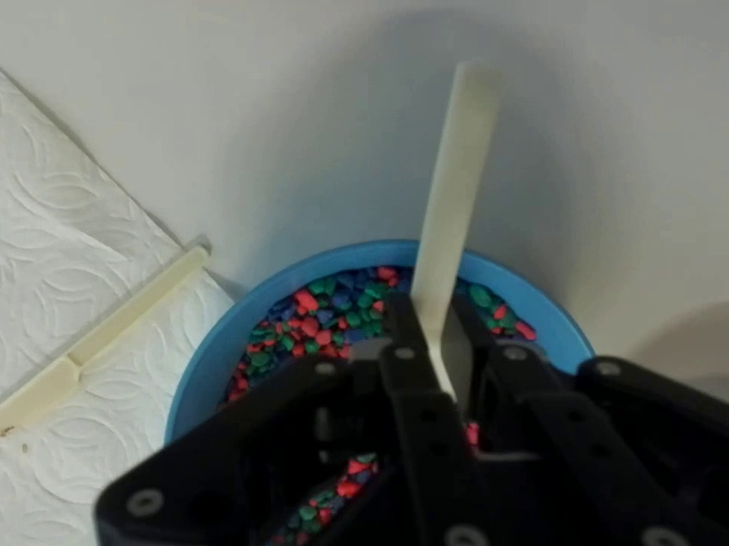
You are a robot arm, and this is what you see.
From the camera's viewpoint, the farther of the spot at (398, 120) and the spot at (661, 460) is the spot at (398, 120).
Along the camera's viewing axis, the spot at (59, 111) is 24 centimeters out.
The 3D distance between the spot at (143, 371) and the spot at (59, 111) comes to 12 centimeters.
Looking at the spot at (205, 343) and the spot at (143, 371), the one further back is the spot at (143, 371).
